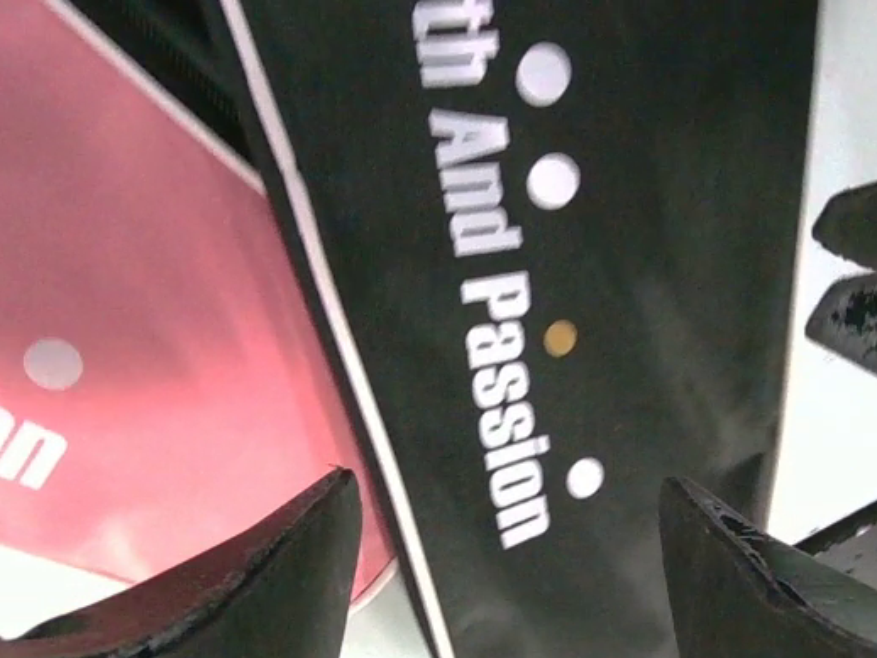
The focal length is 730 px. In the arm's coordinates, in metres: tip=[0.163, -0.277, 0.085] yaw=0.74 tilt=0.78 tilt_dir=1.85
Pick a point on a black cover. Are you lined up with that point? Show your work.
Black cover: at (652, 263)
Where the gripper would land, going straight down: (451, 454)
Offset right in the image ~ 0.061 m
Offset up in the image ~ 0.046 m
Image right, in the arm's axes = (cos(yaw), sin(yaw)) = (cos(0.74), sin(0.74)) = (0.738, 0.674)
Image up, in the arm's axes = (-sin(yaw), cos(yaw)) = (-0.674, 0.738)
Move = offset right * image right + offset up * image up = 0.061 * (0.738, 0.674) + 0.046 * (-0.674, 0.738) = (0.014, 0.075) m
Goal = tip + move = (0.163, -0.277) + (0.014, 0.075) = (0.177, -0.202) m
Length of the move = sqrt(0.014**2 + 0.075**2) = 0.076 m
Lined up (within 0.02 m)? 0.076 >= 0.02, so no
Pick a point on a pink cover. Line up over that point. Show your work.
Pink cover: at (65, 389)
Where the gripper would land, going straight down: (451, 454)
Offset right in the image ~ -0.082 m
Offset up in the image ~ 0.020 m
Image right, in the arm's axes = (cos(yaw), sin(yaw)) = (cos(0.74), sin(0.74)) = (0.738, 0.674)
Image up, in the arm's axes = (-sin(yaw), cos(yaw)) = (-0.674, 0.738)
Move = offset right * image right + offset up * image up = -0.082 * (0.738, 0.674) + 0.020 * (-0.674, 0.738) = (-0.074, -0.041) m
Goal = tip + move = (0.163, -0.277) + (-0.074, -0.041) = (0.089, -0.318) m
Length of the move = sqrt((-0.074)**2 + (-0.041)**2) = 0.085 m
Lined up already (within 0.02 m)? 0.085 >= 0.02, so no
